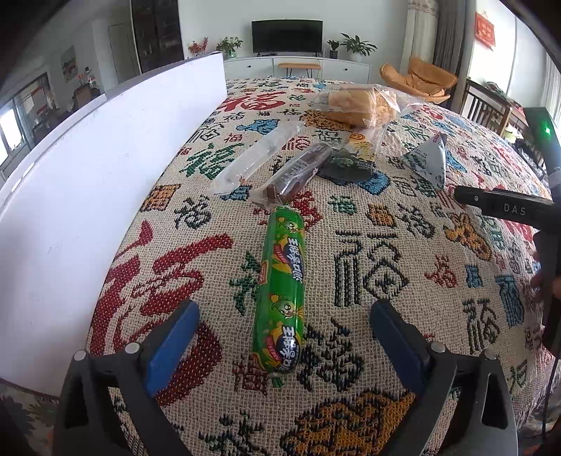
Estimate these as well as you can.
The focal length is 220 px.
Taking depth into account, the point at <249, 80> and the point at <135, 346> are 616 mm apart.
In this image, the depth of the point at <183, 173> is roughly 192 mm.
Measured from the camera, the farther of the point at <135, 346> and the point at <317, 76> is the point at <317, 76>.
The point at <183, 173> and the point at <437, 112> sit about 596 mm from each other.
The camera sees the point at <380, 116> at a depth of 209 mm.
The point at <437, 112> appears at a camera distance of 379 mm.
